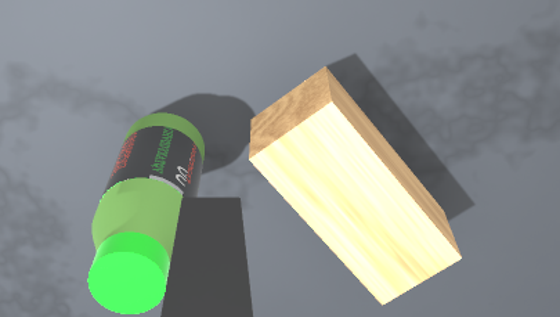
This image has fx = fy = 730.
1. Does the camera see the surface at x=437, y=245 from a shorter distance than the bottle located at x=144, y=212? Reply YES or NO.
NO.
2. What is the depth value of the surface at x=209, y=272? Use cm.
The camera is 7.6cm from the surface at x=209, y=272.
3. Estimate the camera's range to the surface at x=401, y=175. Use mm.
The camera is 357mm from the surface at x=401, y=175.
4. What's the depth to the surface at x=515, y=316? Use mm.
Estimated at 435mm.
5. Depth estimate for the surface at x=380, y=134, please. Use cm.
Roughly 37.4cm.
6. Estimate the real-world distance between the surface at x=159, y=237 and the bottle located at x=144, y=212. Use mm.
12mm
